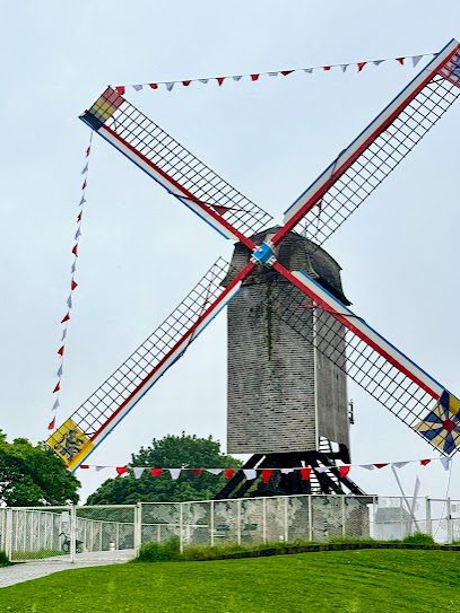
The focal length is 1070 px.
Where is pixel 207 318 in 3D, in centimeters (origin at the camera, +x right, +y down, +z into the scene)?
(-71, 39, 3368)

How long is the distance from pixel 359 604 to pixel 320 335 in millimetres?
12662

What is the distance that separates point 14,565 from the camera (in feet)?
100

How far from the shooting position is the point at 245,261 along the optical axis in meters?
34.3

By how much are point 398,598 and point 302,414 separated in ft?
33.0

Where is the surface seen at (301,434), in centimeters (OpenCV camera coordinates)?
(219, 392, 3268)

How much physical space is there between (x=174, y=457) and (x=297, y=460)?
47.2 meters

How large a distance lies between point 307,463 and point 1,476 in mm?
25612

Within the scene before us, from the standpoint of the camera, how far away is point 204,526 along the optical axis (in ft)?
99.6

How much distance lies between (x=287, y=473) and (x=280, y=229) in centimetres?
771

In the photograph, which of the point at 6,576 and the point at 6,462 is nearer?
the point at 6,576

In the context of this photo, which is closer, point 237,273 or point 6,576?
point 6,576

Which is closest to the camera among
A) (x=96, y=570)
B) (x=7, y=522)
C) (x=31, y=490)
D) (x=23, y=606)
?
(x=23, y=606)

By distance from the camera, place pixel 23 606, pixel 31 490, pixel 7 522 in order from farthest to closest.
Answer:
pixel 31 490 → pixel 7 522 → pixel 23 606

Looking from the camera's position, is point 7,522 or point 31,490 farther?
point 31,490

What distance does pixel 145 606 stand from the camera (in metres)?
19.4

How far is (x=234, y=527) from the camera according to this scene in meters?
30.5

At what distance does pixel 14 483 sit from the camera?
53972 millimetres

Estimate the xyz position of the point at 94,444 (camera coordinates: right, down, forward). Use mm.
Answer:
(-4281, 4353, 33629)

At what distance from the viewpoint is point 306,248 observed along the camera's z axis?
34.2 metres

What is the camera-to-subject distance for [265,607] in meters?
20.6

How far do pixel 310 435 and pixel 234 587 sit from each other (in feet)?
34.6

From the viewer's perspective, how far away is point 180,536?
98.6ft
